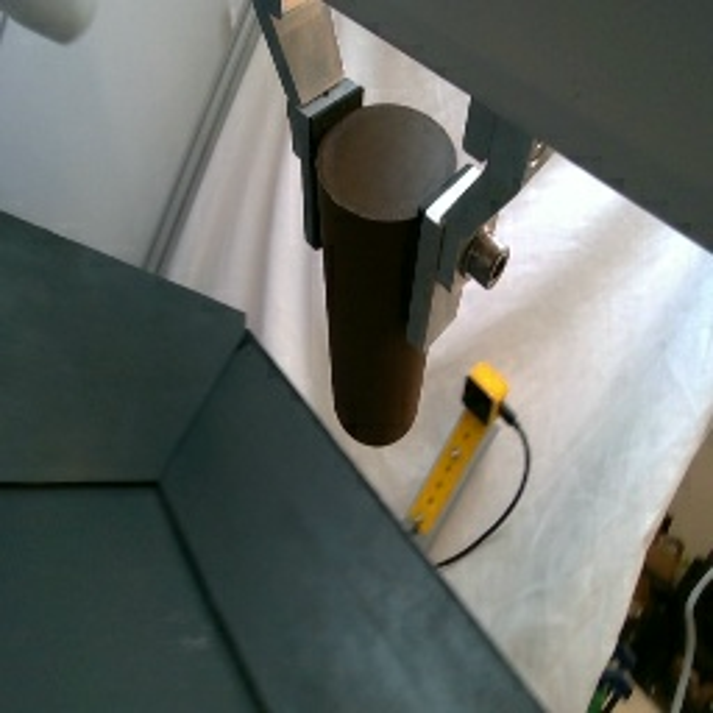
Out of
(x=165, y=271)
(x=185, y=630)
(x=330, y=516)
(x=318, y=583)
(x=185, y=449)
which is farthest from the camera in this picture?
(x=165, y=271)

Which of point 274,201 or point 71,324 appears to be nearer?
point 71,324

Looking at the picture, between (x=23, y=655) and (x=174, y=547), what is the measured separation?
178 millimetres

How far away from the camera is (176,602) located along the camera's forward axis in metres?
0.45

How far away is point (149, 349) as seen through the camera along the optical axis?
0.56 meters

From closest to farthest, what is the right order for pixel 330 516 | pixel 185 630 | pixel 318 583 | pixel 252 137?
1. pixel 185 630
2. pixel 318 583
3. pixel 330 516
4. pixel 252 137

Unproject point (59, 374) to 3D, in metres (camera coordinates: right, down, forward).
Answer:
(-0.315, 0.012, 0.472)

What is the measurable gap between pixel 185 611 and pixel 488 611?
0.33 metres

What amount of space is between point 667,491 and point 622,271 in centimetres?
21.1

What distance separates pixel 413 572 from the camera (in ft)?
1.59

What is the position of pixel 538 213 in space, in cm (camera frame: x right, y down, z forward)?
(25.9, -14.9, 58.8)

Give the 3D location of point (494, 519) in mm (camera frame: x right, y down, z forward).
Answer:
(188, 154, 558)

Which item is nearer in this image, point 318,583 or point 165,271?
point 318,583

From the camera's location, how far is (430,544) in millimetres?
576

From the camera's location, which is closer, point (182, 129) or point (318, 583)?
point (318, 583)

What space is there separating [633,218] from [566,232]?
0.07m

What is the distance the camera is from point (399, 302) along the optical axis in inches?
5.60

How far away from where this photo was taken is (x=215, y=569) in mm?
492

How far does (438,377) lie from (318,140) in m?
0.51

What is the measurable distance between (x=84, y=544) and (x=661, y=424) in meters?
0.58

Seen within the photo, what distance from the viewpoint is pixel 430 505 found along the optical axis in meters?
0.56

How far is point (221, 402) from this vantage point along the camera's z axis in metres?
0.62

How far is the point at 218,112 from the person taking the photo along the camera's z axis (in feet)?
3.15
